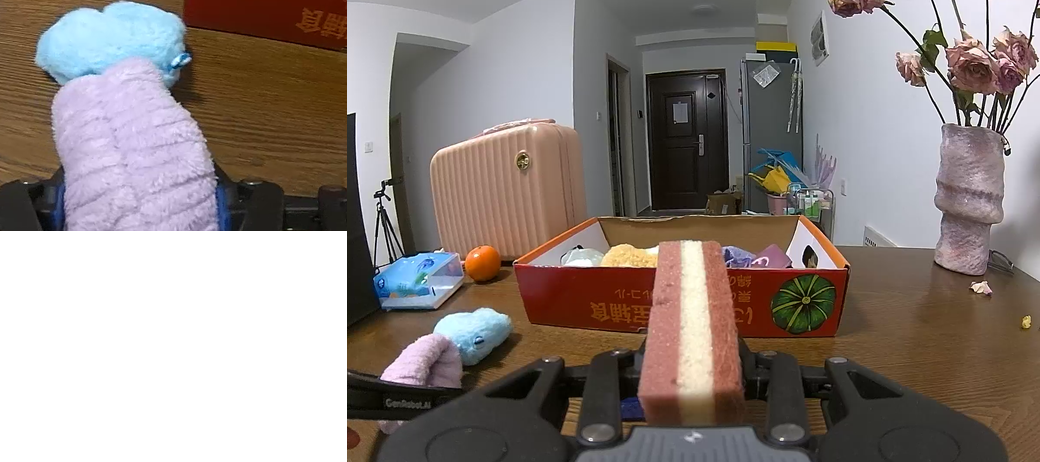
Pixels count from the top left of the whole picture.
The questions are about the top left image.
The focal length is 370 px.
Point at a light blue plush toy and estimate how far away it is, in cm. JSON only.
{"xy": [107, 40], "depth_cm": 19.4}
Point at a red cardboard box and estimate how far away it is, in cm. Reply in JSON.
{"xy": [307, 2], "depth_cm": 24.2}
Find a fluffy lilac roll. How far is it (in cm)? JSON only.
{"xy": [132, 164], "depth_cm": 10.9}
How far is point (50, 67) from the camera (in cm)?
20.2
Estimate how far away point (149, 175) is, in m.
0.107
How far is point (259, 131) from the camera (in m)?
0.197
